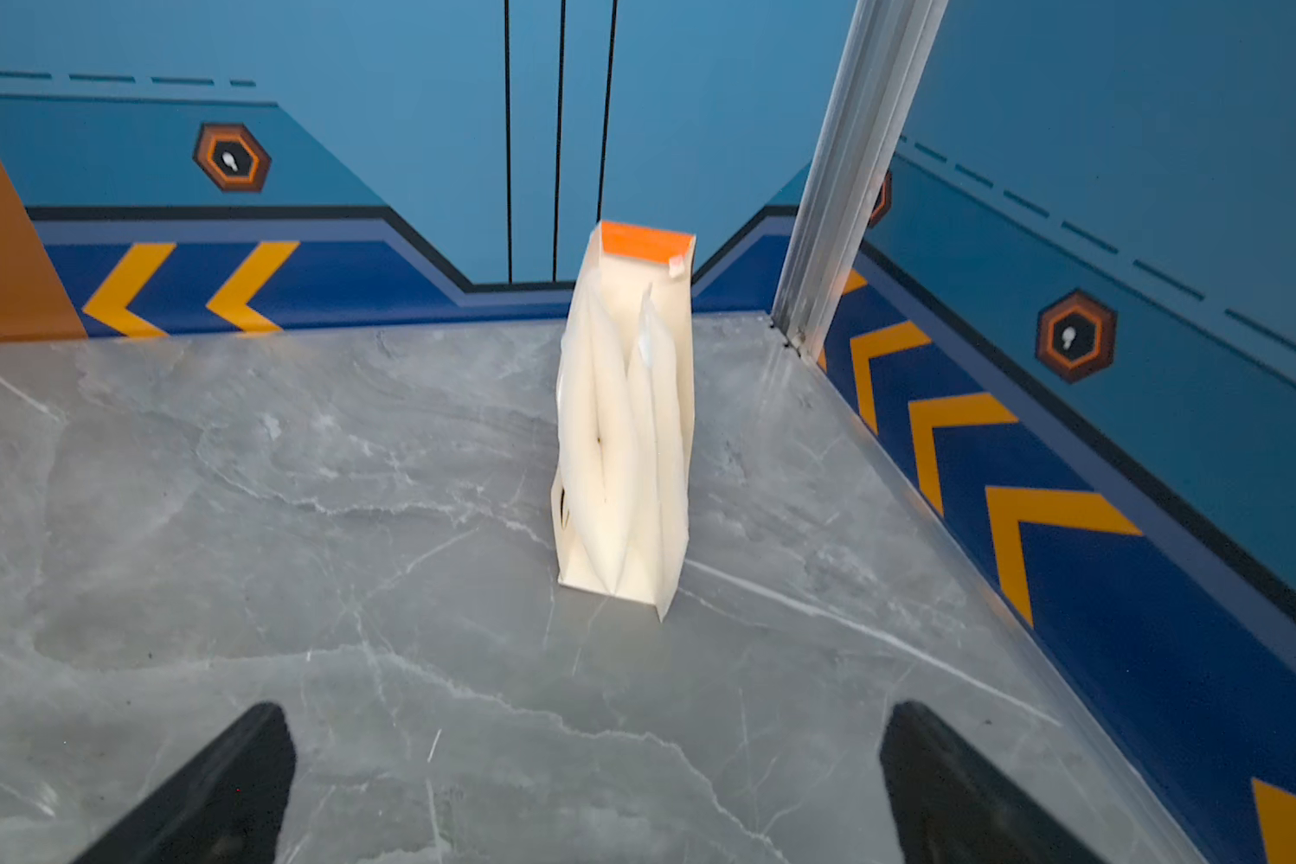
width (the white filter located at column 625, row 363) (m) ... 0.062
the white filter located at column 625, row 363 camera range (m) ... 0.267
